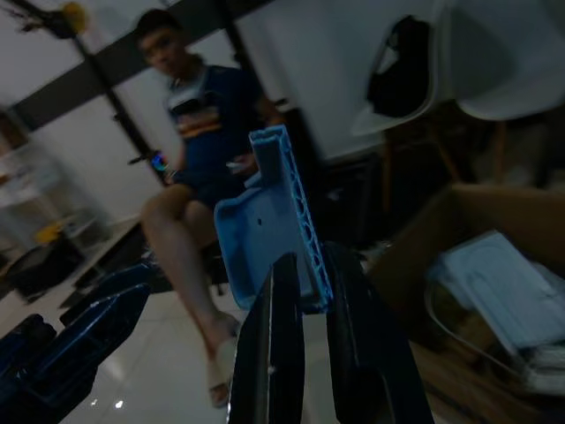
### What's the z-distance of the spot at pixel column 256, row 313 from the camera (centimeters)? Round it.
Around 8 centimeters.

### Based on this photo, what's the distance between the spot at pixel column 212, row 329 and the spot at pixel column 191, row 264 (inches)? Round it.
Close to 8 inches.

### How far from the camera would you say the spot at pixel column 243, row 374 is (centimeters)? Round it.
7 centimeters from the camera.

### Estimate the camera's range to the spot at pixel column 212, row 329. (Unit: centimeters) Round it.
104 centimeters from the camera.

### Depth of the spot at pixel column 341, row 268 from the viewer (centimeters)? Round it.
Approximately 9 centimeters.

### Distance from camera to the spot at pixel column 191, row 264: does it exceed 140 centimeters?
No

